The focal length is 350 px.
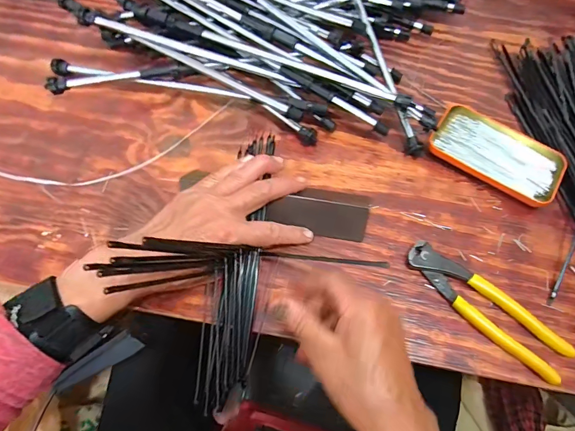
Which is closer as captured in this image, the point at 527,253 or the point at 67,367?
the point at 67,367

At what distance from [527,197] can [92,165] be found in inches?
18.89

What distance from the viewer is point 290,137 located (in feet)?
1.383

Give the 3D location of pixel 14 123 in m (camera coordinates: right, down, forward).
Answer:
(-0.313, -0.107, 0.444)

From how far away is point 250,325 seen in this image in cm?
33.3

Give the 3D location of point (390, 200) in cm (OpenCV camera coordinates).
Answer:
(11.4, -1.7, 37.9)

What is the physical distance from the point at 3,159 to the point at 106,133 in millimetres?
107

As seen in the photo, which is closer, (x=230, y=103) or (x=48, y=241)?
(x=48, y=241)

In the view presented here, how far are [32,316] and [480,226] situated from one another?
401mm

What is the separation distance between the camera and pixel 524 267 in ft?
1.119

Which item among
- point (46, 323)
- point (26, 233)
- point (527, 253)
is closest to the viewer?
point (46, 323)

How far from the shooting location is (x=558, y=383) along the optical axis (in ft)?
0.947

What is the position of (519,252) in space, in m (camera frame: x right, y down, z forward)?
(0.243, 0.039, 0.348)

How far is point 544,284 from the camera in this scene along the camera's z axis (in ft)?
1.094

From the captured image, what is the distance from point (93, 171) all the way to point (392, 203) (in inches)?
13.02

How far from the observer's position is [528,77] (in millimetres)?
443

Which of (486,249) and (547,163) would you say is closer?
(486,249)

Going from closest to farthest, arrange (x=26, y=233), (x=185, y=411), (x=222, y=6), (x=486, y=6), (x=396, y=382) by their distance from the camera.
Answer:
(x=396, y=382) < (x=26, y=233) < (x=222, y=6) < (x=486, y=6) < (x=185, y=411)

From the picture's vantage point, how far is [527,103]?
1.419 ft

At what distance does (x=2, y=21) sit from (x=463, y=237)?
667 millimetres

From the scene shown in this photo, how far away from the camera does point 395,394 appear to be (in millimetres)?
229

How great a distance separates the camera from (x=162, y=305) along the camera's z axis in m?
0.346

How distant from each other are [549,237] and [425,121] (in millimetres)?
184
